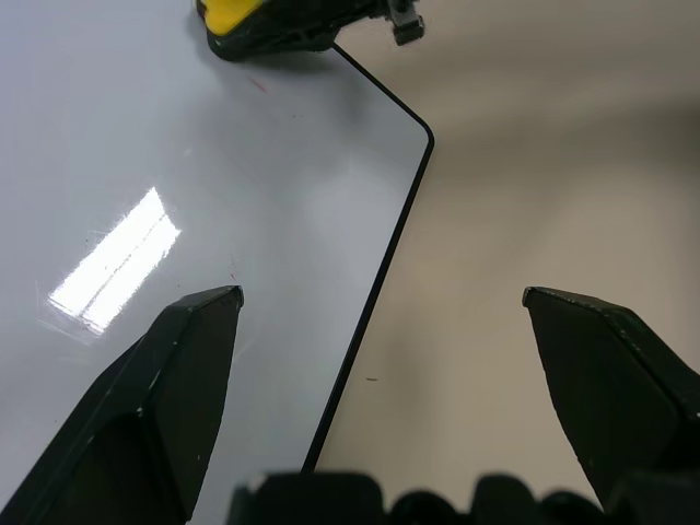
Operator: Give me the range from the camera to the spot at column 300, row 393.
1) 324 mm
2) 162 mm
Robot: 2) 162 mm
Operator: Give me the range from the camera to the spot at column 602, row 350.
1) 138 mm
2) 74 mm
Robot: 2) 74 mm
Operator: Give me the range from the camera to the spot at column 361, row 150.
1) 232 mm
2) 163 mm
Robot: 1) 232 mm
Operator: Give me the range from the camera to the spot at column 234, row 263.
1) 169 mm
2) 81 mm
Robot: 1) 169 mm
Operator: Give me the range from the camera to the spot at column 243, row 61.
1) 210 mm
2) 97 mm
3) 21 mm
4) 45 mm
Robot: 1) 210 mm
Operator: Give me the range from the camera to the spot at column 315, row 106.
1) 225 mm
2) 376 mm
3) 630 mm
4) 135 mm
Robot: 1) 225 mm
